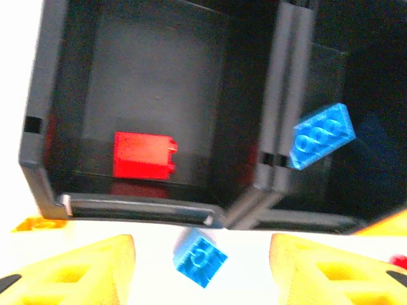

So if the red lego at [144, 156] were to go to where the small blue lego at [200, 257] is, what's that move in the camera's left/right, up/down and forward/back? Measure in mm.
right: 40 mm, down: 82 mm, forward: 24 mm
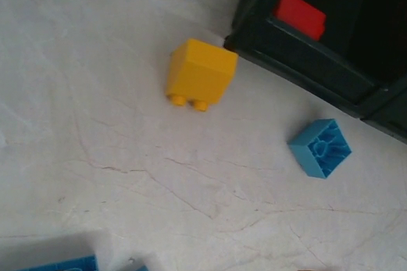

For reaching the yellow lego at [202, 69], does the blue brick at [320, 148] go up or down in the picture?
up
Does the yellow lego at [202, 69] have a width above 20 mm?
yes
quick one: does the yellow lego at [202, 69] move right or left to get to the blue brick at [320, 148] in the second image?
right
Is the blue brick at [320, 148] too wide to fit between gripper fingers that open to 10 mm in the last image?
yes
